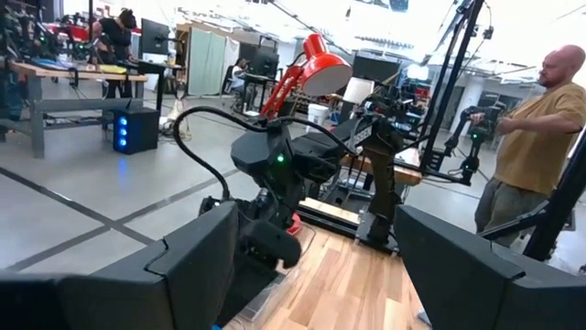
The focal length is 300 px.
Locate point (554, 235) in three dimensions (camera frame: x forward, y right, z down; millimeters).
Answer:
(693, 614, 160)

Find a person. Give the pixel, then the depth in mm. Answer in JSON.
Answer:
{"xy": [536, 137], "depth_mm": 1622}

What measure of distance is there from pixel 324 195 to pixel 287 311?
7.311 ft

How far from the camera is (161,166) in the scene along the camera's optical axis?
3.369m

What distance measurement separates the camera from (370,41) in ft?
16.933

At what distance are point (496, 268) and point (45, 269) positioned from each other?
2198mm

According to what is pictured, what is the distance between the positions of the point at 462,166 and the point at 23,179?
342.5 centimetres

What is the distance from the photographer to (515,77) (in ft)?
14.792

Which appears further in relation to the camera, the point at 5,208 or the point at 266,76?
the point at 266,76

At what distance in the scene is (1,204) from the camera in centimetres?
209.9

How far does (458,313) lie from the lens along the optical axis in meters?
0.073

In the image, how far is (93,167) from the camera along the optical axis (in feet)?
9.795

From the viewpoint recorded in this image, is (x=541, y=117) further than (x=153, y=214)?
No

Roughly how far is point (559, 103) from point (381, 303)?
1716mm

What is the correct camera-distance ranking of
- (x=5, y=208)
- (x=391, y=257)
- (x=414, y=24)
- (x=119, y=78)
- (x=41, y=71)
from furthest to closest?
(x=414, y=24)
(x=119, y=78)
(x=41, y=71)
(x=5, y=208)
(x=391, y=257)

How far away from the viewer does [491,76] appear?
458.2cm

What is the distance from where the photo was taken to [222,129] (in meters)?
5.259

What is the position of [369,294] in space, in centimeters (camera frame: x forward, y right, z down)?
(65.8, 16.6, 28.3)
